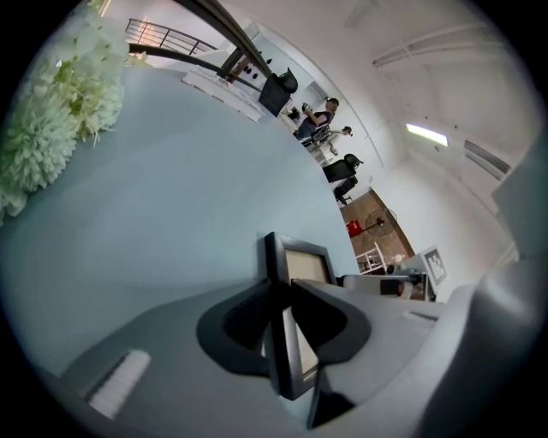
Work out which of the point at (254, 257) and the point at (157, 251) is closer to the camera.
the point at (157, 251)
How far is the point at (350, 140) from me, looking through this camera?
2926 mm
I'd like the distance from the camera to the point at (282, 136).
506 mm
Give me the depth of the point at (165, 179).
83 mm
